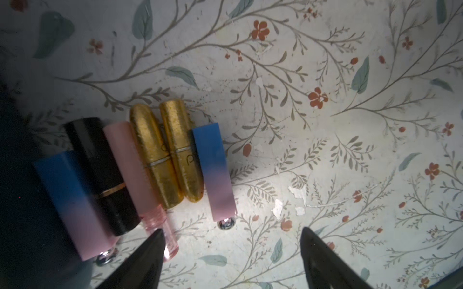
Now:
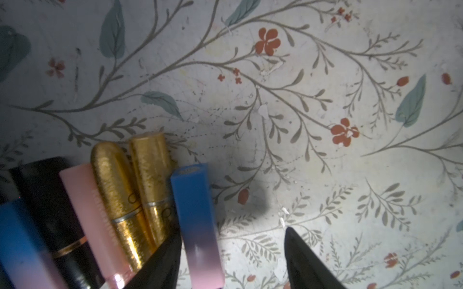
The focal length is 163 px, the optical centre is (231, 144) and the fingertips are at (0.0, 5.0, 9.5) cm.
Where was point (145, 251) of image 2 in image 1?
[173, 193]
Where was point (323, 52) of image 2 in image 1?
[299, 39]
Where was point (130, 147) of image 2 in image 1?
[161, 108]
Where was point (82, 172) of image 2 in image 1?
[121, 128]
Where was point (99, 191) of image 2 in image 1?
[137, 142]
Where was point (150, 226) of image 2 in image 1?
[178, 169]
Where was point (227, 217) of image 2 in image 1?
[235, 167]
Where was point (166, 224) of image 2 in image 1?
[190, 167]
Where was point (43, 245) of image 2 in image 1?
[90, 188]
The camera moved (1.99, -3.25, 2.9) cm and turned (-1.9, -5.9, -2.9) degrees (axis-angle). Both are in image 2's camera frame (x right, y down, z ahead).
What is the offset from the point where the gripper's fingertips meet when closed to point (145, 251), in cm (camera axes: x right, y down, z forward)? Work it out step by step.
Match in image 1: (173, 193)
Lens distortion: small
Without the rotation = (173, 193) rotated by (1.9, 5.9, 2.9) degrees = (190, 183)
Parallax in y = 183 − 251 = -68 px
Pixels from centre = 183 − 144 = 39 px
Depth = (focal length × move down − pixels from centre × move ahead) / parallax = (163 × (-3.25) − 39 × 2.9) / (-68) = (-529.75 − 113.1) / (-68) = -642.85 / (-68) = 9.5 cm
Right of the camera ≈ -5.0 cm
Down from the camera ≈ 5.9 cm
From the fingertips = (right, down, depth) − fingertips = (-5.0, 5.9, 9.5) − (0.0, 5.0, 9.5) = (-5.0, 0.9, 0.0) cm
Would closing now pinch that exact spot? no
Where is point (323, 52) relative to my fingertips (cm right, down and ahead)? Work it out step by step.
Match in image 1: (299, 39)
Lens distortion: small, but non-square pixels can throw off triangulation
Depth by eye ≈ 10.2 cm
Right of the camera ≈ 5.8 cm
Down from the camera ≈ -5.5 cm
From the fingertips = (right, down, depth) − fingertips = (5.8, -5.5, 10.2) − (0.0, 5.0, 9.5) = (5.8, -10.5, 0.7) cm
Would closing now pinch that exact spot? no
